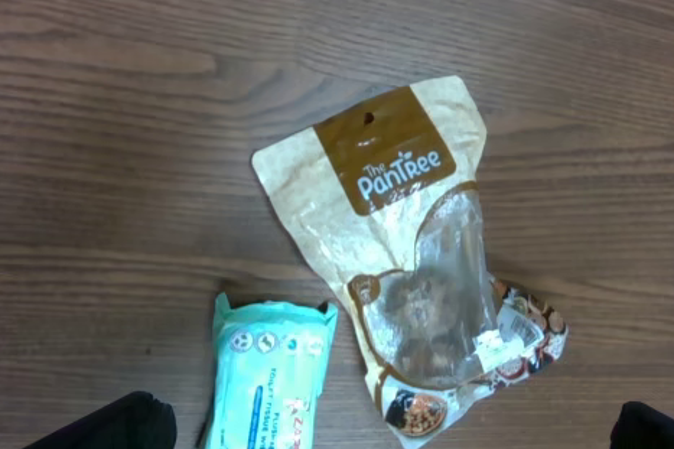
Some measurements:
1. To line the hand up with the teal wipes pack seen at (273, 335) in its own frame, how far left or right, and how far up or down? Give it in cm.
The alignment correction needed for the teal wipes pack seen at (273, 335) in the tool frame is 7.2 centimetres left and 10.2 centimetres down.
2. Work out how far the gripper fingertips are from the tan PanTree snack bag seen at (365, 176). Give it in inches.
It's 8.2 inches.
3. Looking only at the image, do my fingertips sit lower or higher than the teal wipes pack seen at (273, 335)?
The fingertips are lower in the image.
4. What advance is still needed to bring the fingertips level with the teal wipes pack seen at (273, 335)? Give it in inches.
6.7 inches forward.
